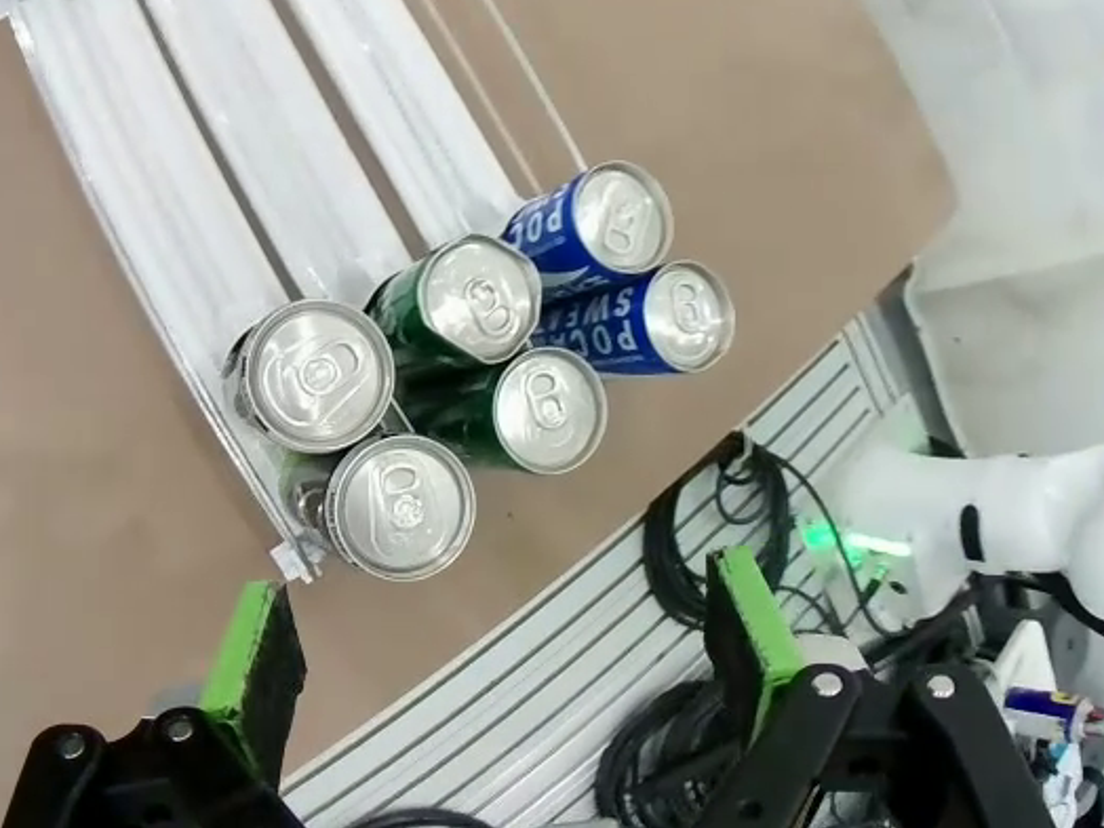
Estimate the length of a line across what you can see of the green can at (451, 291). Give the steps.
Real size ≈ 4.9 cm
Endpoints: (432, 252), (488, 365)
Size in the image = √((488 - 432)² + (365 - 252)²) = 126 px
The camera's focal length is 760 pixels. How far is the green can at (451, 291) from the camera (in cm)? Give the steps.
Distance from the camera = focal length × real size / size in the image = 760 × 4.9 / 126 = 29.6 cm
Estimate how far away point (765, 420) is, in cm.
71.3
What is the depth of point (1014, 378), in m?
1.670
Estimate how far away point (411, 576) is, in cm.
26.6
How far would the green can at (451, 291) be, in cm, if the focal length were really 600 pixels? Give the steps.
Distance from the camera = focal length × real size / size in the image = 600 × 4.9 / 126 = 23.3 cm
